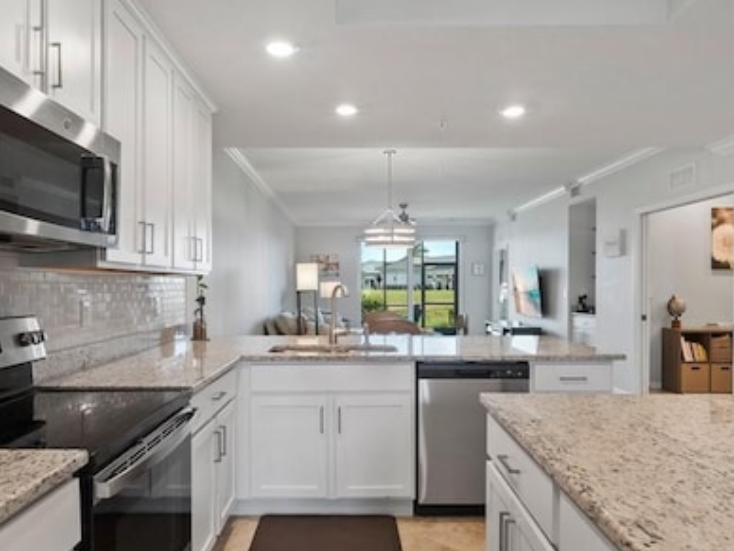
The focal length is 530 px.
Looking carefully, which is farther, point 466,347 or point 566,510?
point 466,347

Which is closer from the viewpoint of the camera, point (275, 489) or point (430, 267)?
point (275, 489)

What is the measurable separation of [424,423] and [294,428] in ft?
2.32

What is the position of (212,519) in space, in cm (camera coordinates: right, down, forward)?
(-68, 107, 228)

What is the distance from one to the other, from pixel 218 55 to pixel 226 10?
17.9 inches

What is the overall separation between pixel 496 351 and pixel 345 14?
1.88 meters

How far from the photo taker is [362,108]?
3369 millimetres

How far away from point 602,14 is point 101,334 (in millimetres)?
2605

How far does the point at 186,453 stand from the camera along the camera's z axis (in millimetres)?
1810

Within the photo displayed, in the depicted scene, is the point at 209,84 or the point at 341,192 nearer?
the point at 209,84

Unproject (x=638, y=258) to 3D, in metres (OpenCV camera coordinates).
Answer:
(2.76, -0.17, 5.58)

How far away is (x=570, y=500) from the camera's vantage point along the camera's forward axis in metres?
1.07

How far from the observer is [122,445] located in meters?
1.26

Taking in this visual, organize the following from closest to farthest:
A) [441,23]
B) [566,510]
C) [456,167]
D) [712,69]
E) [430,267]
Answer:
[566,510]
[441,23]
[712,69]
[456,167]
[430,267]

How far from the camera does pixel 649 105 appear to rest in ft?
11.1

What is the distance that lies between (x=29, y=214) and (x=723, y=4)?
254cm

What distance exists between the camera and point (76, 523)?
3.52 feet

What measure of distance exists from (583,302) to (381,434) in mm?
5456

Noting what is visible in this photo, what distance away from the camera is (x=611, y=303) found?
20.0 ft

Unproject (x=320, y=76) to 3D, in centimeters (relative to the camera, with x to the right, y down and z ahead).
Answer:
(-25, -104, 283)

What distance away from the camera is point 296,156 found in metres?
5.54

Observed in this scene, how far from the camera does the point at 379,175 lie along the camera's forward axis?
21.5 feet

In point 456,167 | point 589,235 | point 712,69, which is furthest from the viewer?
point 589,235
